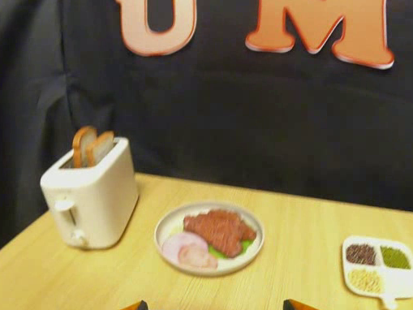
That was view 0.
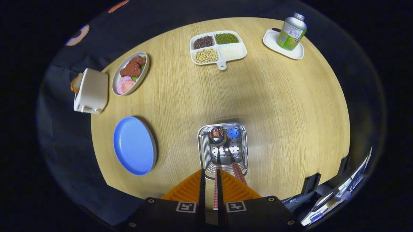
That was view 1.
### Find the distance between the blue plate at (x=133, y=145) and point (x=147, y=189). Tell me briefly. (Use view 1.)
About 7.3 inches, straight-line.

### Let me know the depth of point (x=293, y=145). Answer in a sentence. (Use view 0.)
That's 26.3 inches.

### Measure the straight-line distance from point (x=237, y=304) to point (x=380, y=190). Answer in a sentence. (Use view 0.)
I'd say 21.0 inches.

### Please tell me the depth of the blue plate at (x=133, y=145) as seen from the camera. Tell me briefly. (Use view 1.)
About 12.7 inches.

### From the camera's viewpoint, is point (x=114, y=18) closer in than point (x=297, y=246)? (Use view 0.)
Nope.

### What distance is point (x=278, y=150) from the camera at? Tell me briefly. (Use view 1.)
8.8 inches or so.

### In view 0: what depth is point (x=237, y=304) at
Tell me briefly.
Roughly 12.9 inches from the viewpoint.

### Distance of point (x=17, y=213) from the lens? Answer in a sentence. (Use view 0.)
I'd estimate 33.0 inches.

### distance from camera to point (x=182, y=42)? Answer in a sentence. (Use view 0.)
The camera is 26.3 inches from point (x=182, y=42).

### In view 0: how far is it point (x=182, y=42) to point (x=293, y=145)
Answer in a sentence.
I'd say 17.1 inches.

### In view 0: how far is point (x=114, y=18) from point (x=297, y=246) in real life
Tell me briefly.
Somewhere around 34.6 inches.

